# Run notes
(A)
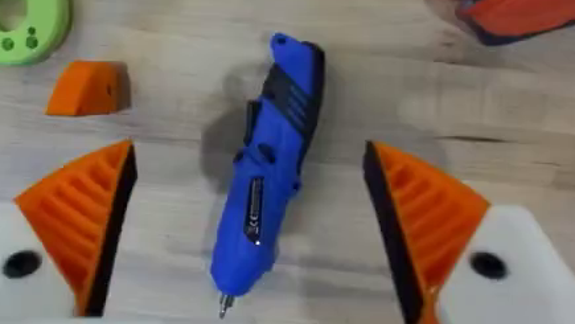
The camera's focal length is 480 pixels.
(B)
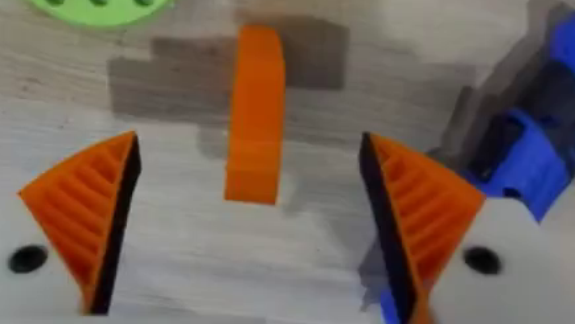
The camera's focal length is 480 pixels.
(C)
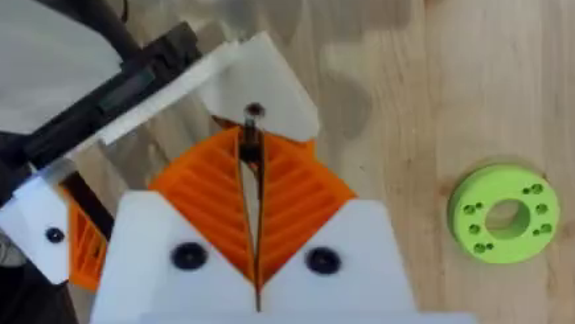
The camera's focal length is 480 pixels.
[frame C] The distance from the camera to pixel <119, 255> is 0.136 meters.
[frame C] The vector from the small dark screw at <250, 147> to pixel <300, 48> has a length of 0.233 meters.
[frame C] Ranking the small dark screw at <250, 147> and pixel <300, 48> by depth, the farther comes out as pixel <300, 48>.
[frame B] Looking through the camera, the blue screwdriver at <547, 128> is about 0.232 meters away.
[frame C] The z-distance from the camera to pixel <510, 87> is 0.415 meters.
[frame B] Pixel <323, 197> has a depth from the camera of 0.289 meters.
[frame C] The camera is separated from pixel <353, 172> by 0.433 meters.
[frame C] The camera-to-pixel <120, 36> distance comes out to 0.220 meters.
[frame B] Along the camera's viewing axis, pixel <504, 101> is 0.262 meters out.
